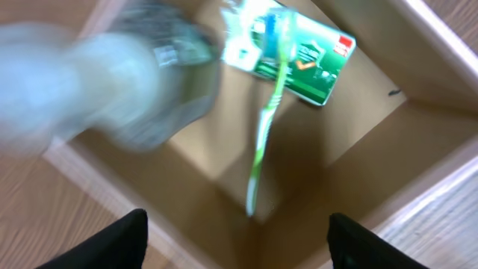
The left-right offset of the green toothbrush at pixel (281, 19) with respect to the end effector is 3.1 centimetres right.
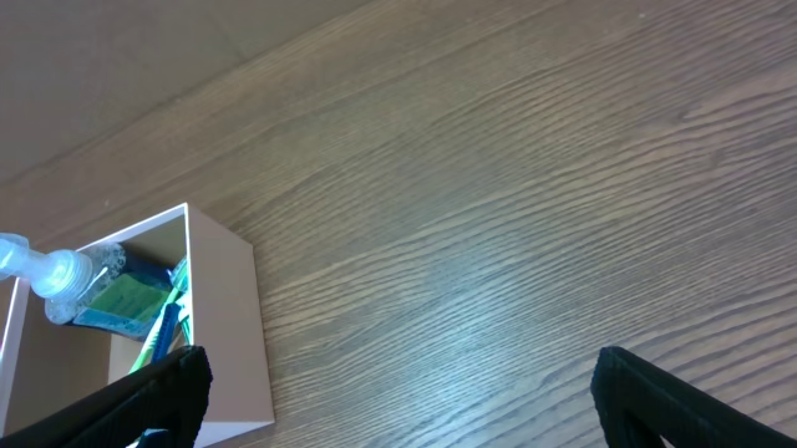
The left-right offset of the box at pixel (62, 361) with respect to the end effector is 32.0 centimetres left.
